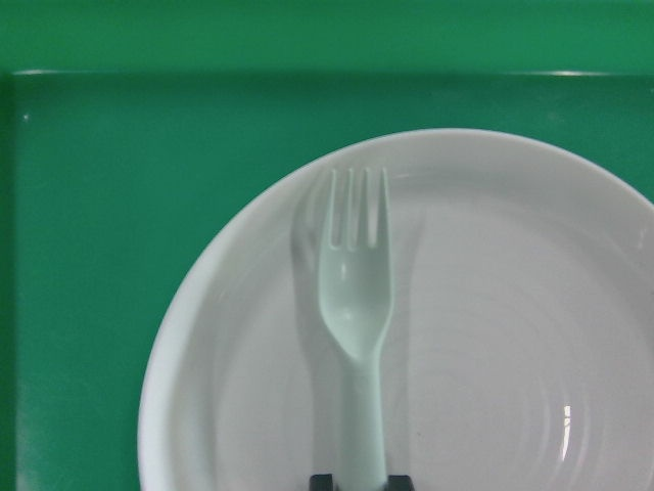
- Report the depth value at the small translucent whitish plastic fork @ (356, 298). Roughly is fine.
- 0.16m
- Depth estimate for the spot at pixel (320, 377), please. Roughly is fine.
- 0.16m
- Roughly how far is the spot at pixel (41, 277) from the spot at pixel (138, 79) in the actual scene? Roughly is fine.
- 0.07m
